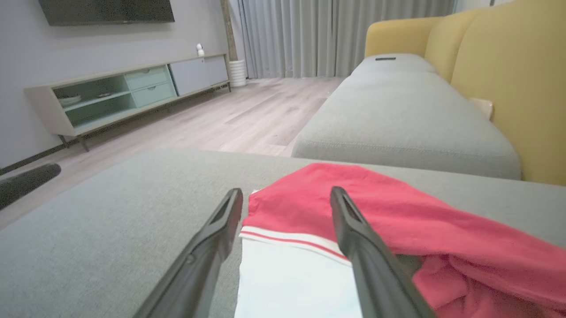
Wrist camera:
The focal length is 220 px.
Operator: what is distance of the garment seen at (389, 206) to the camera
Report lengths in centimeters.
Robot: 22.1
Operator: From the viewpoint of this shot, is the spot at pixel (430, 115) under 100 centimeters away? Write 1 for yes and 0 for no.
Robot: 1
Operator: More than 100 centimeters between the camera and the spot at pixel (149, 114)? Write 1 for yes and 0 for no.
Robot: 1
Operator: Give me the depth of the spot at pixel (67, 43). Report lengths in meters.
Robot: 1.634
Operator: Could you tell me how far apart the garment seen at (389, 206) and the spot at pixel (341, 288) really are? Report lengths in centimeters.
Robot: 9.3
